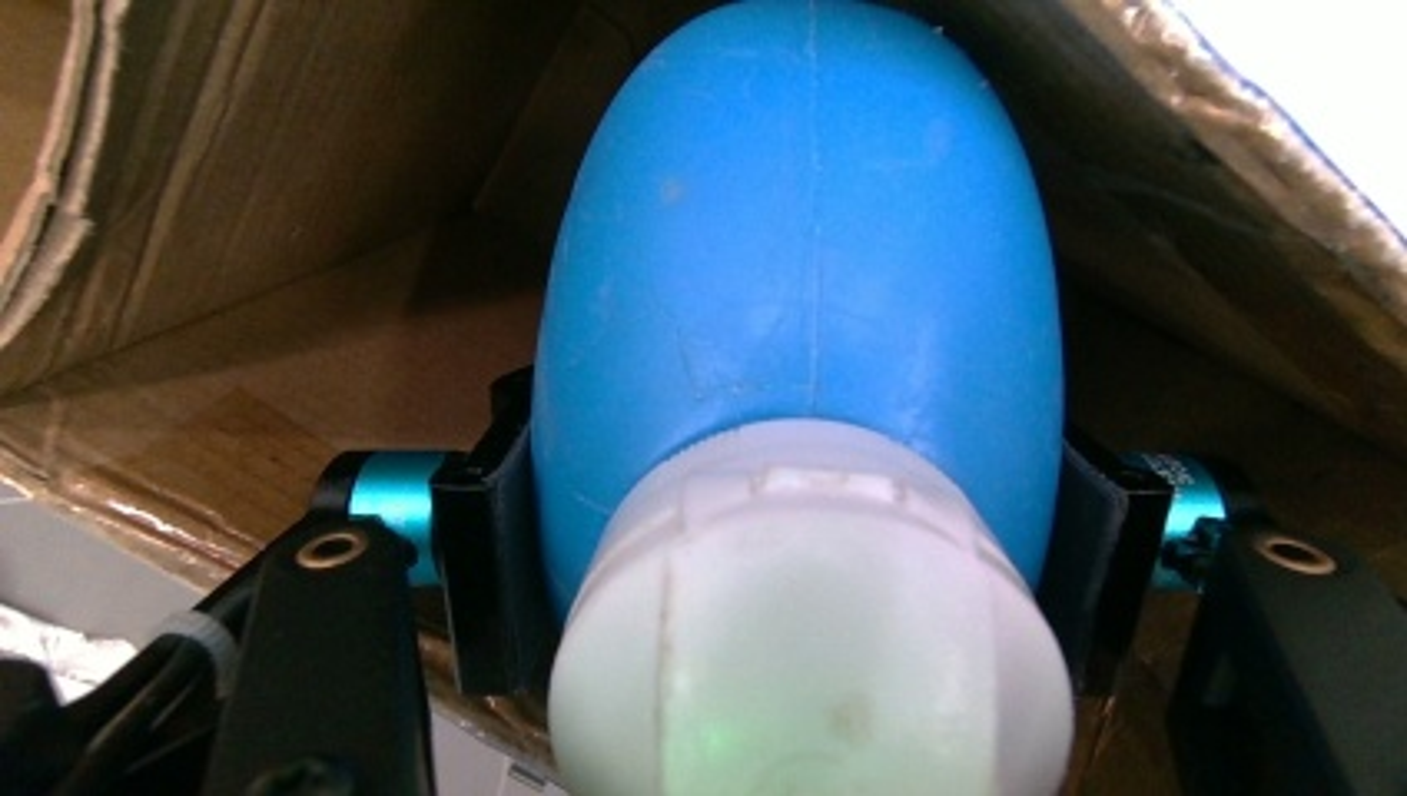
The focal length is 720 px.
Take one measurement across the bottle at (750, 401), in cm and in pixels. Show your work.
Actual size ≈ 5.9 cm
Endpoints: (534, 408), (1059, 393)
Size in pixels = √((1059 - 534)² + (408 - 393)²) = 525 px
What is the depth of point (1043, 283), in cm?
8.1
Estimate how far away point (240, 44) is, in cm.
7.6
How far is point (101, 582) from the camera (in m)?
1.19
